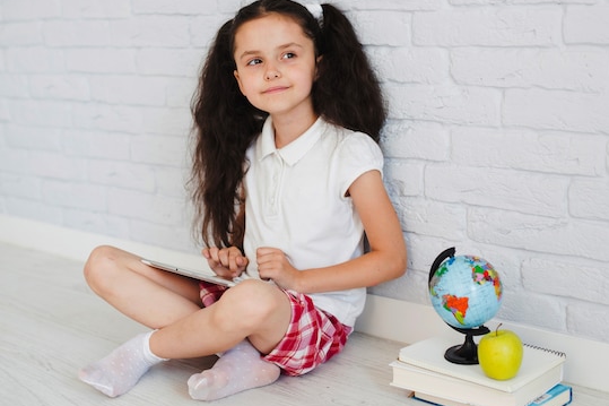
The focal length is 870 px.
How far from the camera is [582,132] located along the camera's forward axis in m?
1.44

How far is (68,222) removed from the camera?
2485 mm

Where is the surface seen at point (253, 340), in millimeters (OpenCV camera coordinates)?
(-92, 251, 1589)

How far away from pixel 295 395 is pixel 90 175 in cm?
109

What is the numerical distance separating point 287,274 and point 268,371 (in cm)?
18

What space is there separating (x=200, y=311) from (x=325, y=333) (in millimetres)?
251

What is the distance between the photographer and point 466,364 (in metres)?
1.45

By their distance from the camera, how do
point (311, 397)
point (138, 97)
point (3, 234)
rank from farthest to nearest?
point (3, 234) > point (138, 97) > point (311, 397)

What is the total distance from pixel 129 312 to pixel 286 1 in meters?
0.68

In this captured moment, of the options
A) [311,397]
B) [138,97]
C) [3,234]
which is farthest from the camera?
[3,234]

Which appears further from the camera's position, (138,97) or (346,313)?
(138,97)

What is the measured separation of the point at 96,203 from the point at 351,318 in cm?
96

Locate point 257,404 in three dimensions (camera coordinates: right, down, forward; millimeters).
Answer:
(-82, 348, 1511)

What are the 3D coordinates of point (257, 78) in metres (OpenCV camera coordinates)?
(-0.09, -0.24, 1.67)

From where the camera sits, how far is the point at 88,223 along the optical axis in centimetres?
243

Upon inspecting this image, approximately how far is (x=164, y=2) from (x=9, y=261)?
0.90m

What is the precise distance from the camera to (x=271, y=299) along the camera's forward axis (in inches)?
59.1

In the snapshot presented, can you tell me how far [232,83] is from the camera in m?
1.85

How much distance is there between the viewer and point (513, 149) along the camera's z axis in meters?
1.53

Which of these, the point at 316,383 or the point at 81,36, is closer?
the point at 316,383

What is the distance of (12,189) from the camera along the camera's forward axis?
2621 millimetres

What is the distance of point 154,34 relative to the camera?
6.94 feet

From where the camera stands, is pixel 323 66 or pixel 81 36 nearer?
pixel 323 66
